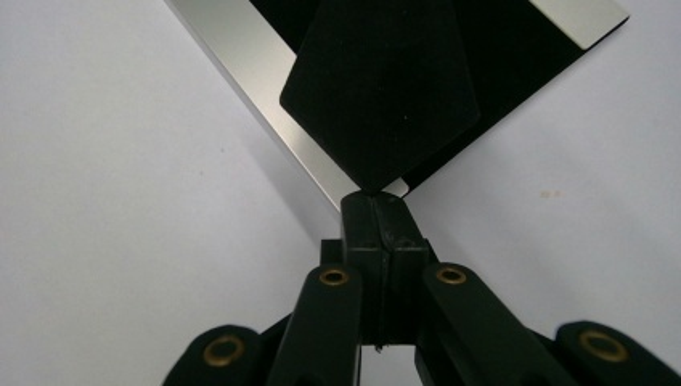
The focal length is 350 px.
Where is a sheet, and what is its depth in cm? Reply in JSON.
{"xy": [386, 89], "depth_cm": 8.8}
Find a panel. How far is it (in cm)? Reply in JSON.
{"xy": [249, 68], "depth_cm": 16.1}
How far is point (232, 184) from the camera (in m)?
0.152
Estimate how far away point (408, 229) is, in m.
0.085
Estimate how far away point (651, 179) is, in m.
0.150
